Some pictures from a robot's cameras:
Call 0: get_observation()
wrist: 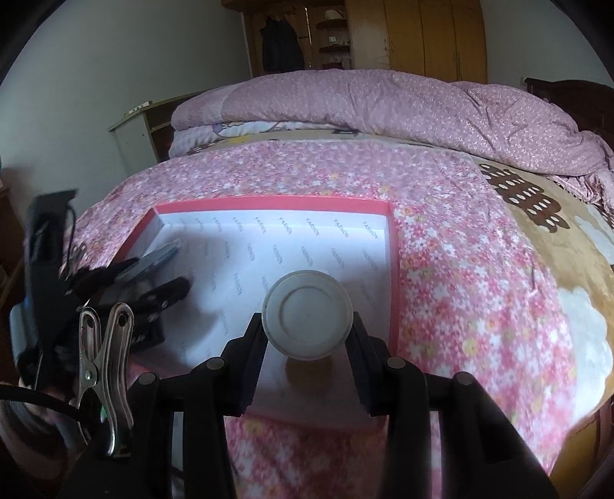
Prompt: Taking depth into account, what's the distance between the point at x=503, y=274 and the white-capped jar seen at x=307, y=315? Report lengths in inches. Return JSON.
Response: {"result_in": 7.1}

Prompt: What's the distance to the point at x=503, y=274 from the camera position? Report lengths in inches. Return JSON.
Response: {"result_in": 6.1}

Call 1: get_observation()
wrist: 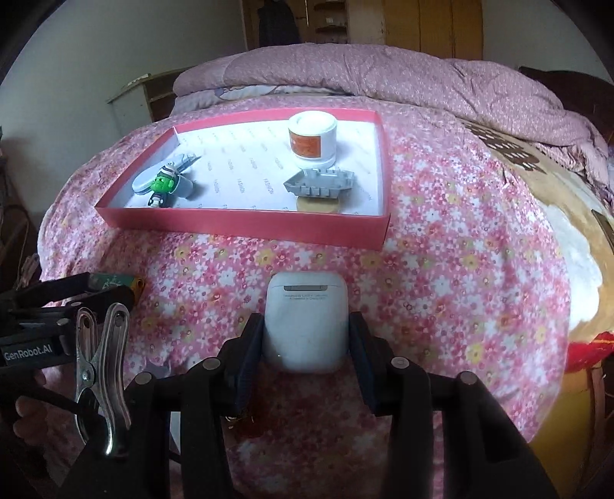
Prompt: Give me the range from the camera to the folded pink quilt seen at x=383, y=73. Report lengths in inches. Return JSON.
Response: {"result_in": 20.7}

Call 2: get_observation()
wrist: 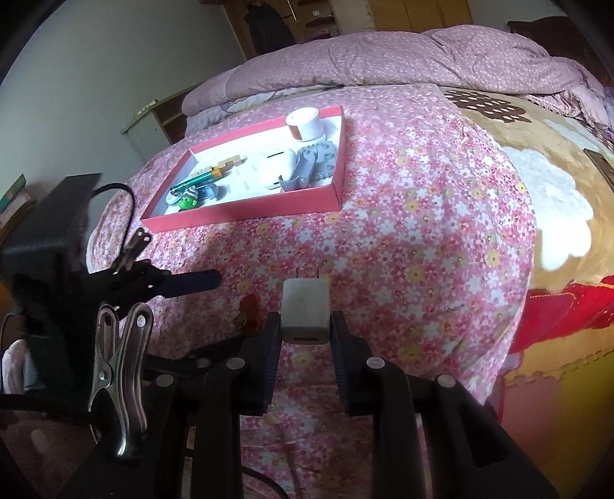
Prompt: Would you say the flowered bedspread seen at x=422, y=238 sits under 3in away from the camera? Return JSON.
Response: {"result": false}

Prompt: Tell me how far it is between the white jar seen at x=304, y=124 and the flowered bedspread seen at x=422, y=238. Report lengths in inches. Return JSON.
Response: {"result_in": 7.3}

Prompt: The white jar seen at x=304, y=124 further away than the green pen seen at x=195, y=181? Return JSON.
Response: {"result": false}

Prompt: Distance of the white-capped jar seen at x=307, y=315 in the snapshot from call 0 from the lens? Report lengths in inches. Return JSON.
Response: {"result_in": 4.0}

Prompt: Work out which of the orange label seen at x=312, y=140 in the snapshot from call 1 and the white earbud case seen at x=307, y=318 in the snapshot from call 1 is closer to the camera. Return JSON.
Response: {"result": "white earbud case"}

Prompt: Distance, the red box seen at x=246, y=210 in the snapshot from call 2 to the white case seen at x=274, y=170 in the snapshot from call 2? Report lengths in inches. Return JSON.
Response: {"result_in": 2.2}

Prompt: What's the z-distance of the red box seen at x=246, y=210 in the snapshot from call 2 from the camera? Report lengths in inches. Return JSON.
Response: {"result_in": 9.0}

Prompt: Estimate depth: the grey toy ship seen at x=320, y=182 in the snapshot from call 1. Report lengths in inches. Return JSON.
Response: {"result_in": 6.7}

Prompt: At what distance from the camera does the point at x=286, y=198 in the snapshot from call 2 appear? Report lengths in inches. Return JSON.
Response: {"result_in": 8.1}

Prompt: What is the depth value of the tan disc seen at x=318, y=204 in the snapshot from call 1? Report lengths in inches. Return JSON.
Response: {"result_in": 6.4}

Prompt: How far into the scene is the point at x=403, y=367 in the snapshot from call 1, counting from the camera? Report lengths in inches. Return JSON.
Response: {"result_in": 2.8}

